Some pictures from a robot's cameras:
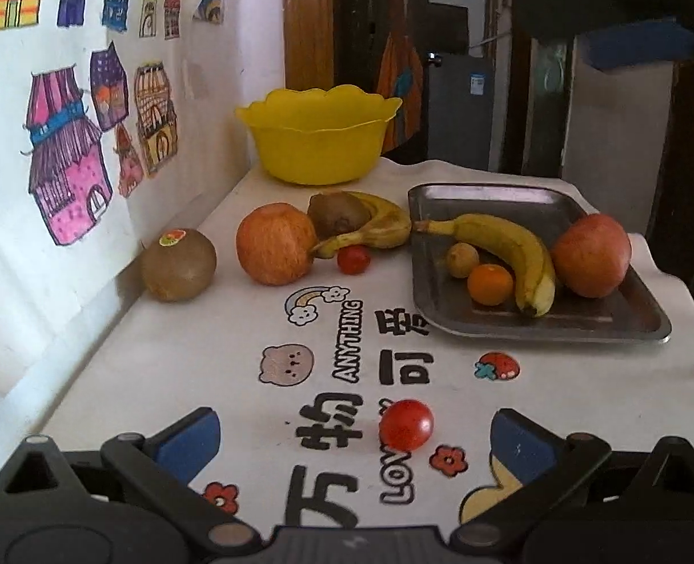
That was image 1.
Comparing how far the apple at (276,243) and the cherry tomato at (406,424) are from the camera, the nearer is the cherry tomato.
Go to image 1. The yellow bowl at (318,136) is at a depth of 0.465 m.
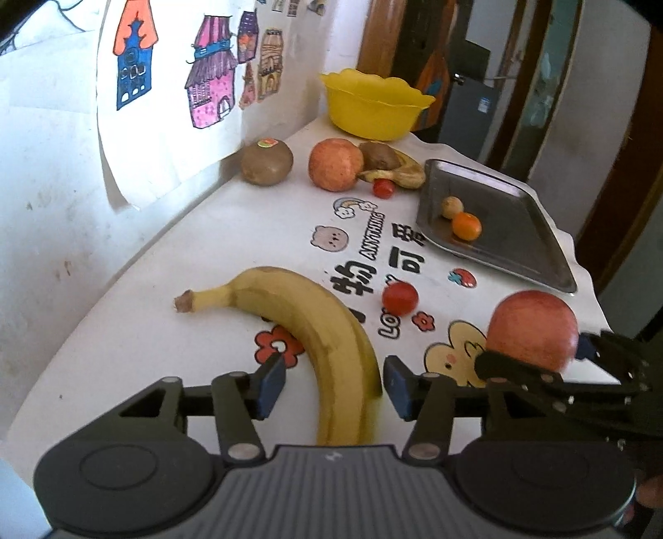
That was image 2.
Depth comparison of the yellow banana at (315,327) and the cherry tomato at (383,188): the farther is the cherry tomato.
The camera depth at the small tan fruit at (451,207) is 0.327 m.
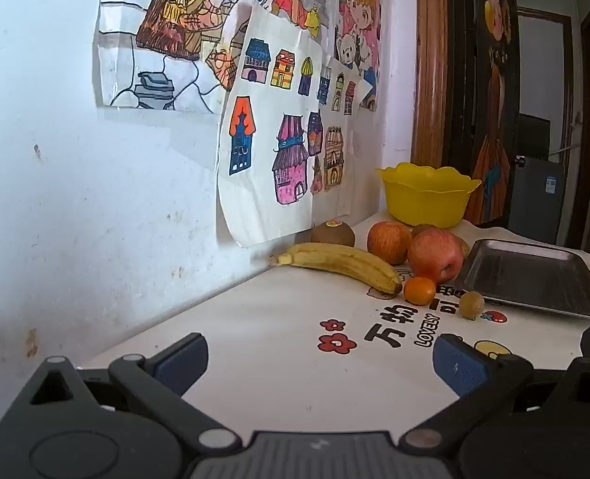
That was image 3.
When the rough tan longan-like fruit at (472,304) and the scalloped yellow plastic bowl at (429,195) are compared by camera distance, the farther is the scalloped yellow plastic bowl.
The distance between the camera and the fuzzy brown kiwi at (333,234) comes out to 0.464 m.
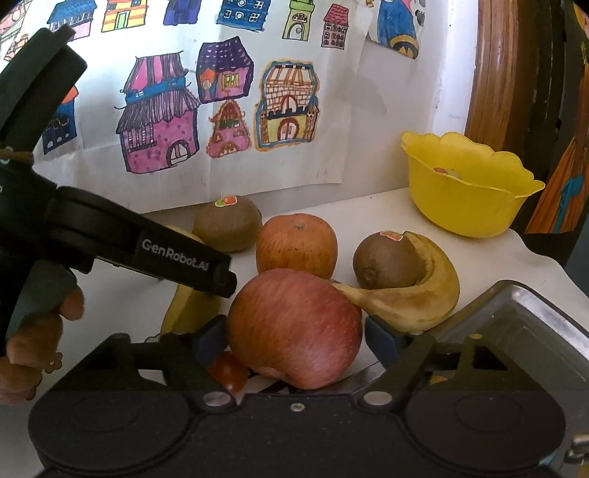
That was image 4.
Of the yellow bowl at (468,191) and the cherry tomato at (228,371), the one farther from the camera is the yellow bowl.
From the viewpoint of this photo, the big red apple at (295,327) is 0.105 m away.
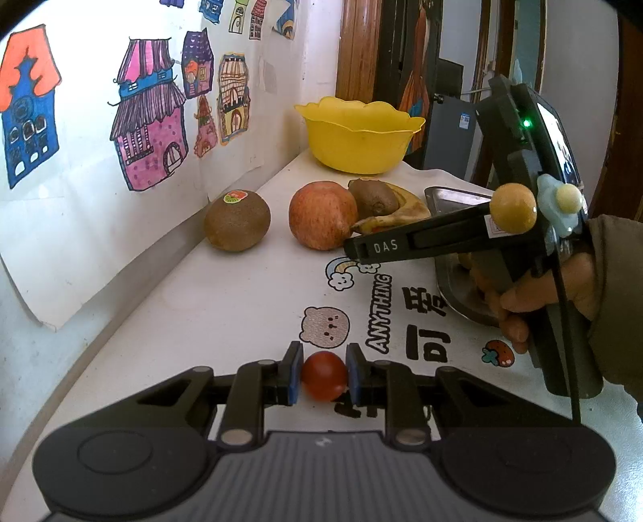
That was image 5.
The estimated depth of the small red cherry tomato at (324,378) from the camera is 0.127 m.
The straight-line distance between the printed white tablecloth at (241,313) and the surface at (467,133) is 1.986 m.
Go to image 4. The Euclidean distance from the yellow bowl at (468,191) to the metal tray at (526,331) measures 0.162 m.
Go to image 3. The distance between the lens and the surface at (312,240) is 0.472 m.
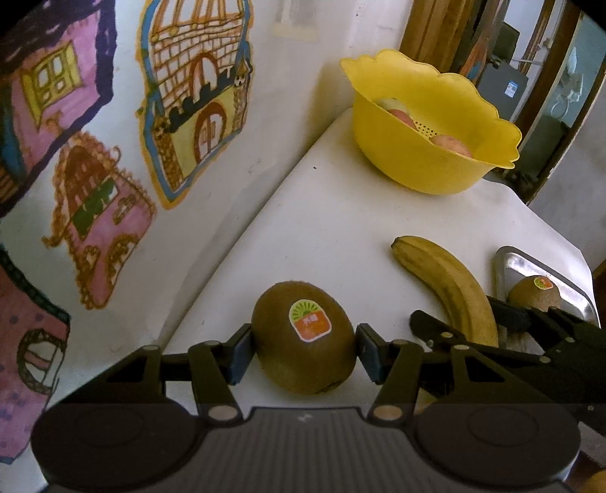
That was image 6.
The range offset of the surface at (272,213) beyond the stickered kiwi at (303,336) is 0.110 m.
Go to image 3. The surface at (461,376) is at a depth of 0.098 m.
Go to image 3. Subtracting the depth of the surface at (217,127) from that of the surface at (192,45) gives -0.052 m.
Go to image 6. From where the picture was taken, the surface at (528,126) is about 1.409 m away.
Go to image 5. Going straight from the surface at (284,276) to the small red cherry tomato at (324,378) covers 0.121 m.
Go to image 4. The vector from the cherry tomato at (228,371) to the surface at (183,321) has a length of 0.042 m.
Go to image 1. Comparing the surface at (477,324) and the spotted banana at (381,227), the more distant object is the spotted banana at (381,227).
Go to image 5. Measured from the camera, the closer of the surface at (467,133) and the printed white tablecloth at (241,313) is the printed white tablecloth at (241,313).
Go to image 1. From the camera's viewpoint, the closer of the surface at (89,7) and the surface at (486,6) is the surface at (89,7).
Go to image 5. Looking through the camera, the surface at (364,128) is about 0.531 m away.
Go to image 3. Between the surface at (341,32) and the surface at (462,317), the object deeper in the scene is the surface at (341,32).
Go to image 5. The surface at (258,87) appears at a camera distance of 0.321 m.
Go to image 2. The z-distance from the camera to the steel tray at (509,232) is 0.354 m.
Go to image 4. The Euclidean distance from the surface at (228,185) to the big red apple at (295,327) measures 0.208 m.
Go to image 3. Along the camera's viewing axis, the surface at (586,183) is 1.814 m out.
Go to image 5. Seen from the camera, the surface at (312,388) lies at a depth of 0.129 m.
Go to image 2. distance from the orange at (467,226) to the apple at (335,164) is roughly 0.154 m
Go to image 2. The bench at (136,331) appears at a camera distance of 0.162 m.
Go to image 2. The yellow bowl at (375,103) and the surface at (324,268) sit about 0.347 m from each other.
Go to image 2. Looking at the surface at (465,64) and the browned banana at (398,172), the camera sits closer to the browned banana at (398,172).
